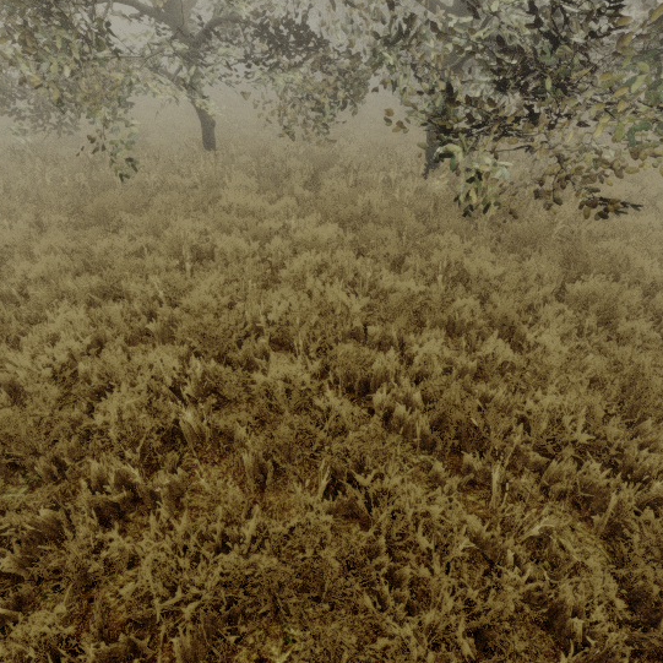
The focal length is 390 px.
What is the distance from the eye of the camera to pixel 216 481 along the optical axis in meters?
3.24

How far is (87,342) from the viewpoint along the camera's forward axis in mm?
4233

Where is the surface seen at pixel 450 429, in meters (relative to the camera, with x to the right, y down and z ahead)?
(1.03, 0.86, 3.42)

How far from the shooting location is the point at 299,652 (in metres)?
2.35

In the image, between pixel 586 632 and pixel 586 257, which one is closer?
pixel 586 632

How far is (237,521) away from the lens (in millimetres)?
2875

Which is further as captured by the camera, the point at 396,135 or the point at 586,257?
the point at 396,135

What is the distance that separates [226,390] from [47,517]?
176cm

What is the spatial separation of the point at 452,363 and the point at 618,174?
338 cm

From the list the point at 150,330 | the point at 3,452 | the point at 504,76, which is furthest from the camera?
the point at 504,76

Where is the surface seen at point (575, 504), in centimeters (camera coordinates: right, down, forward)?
(199, 142, 323)

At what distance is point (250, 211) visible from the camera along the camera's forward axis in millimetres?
8105

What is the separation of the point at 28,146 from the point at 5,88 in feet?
5.69

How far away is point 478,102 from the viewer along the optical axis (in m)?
6.00

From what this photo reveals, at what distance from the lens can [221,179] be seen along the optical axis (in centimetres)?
919

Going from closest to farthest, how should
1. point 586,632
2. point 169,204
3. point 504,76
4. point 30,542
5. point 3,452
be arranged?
point 586,632
point 30,542
point 3,452
point 504,76
point 169,204

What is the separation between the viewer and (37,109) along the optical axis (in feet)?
34.1

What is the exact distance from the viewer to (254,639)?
2.39 metres

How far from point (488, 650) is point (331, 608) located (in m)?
0.99

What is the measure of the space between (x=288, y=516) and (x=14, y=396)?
321 cm

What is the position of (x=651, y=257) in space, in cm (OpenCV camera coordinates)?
(489, -112, 618)

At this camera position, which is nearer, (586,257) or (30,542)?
(30,542)

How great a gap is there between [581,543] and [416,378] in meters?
2.03
